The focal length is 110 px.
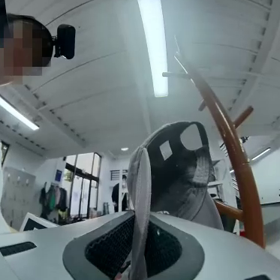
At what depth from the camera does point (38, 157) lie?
3104 mm

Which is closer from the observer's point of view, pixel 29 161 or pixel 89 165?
pixel 29 161

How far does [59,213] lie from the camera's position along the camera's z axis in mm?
3199

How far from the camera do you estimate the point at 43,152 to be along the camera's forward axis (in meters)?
3.323

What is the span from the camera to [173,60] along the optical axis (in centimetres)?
141.0

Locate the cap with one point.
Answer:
[182,161]

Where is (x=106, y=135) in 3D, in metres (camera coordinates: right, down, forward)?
(-0.880, -0.130, 2.900)

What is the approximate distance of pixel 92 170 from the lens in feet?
17.798

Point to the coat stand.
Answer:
(233, 152)

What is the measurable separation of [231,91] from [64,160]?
233.59 inches

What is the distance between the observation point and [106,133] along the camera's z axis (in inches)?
110.86

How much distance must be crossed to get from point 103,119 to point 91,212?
551.0cm

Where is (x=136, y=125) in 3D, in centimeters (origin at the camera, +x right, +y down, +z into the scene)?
(-6.8, -33.2, 263.5)

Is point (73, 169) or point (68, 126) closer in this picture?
point (68, 126)

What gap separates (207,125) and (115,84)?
7.645 feet

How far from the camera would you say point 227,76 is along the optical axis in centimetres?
152.4

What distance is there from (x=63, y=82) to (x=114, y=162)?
4.713m

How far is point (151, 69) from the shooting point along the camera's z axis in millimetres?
1199
